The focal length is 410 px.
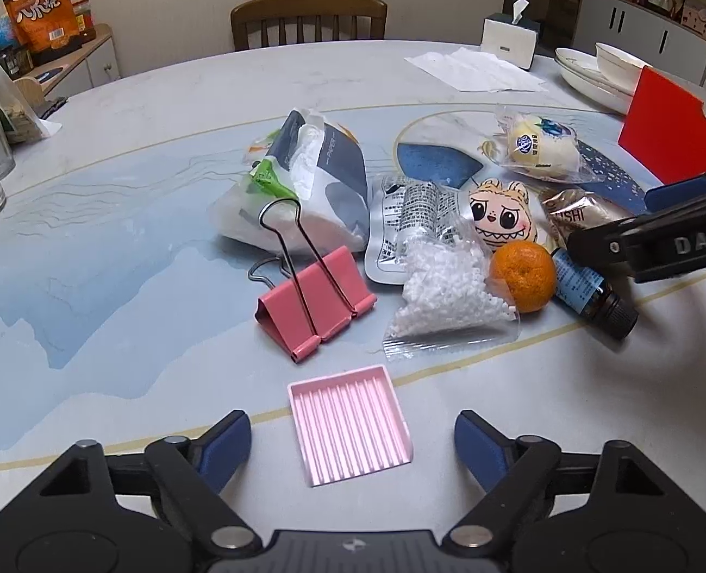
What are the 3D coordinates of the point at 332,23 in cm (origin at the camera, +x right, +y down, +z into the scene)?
(-6.4, -82.4, 108.0)

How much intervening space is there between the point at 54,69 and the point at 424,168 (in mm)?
806

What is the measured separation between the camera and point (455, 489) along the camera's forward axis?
0.145 m

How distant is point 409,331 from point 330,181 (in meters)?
0.094

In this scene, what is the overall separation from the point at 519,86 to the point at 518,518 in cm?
56.5

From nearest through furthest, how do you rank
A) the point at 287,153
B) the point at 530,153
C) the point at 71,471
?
the point at 71,471 → the point at 287,153 → the point at 530,153

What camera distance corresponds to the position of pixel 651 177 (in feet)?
1.135

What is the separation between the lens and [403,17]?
1142mm

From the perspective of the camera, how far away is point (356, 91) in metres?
0.422

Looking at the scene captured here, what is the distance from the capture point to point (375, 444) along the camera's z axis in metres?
0.158

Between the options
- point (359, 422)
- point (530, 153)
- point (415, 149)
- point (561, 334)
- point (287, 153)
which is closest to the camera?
point (359, 422)

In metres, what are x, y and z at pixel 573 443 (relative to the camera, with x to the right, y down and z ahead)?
(0.101, 0.070, 0.156)

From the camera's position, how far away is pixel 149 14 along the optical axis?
35.06 inches

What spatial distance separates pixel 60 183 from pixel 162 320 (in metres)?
0.239

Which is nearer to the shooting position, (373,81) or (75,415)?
(75,415)

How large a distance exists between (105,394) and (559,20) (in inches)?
124.22

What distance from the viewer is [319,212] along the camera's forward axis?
20.8cm

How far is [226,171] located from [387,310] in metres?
0.180

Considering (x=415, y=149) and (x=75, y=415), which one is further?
(x=415, y=149)

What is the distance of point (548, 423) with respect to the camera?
163 mm

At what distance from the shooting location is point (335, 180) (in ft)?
0.733

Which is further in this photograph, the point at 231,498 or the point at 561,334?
the point at 561,334

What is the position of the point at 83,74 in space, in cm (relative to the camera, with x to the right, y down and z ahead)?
(-59.5, -48.9, 67.0)
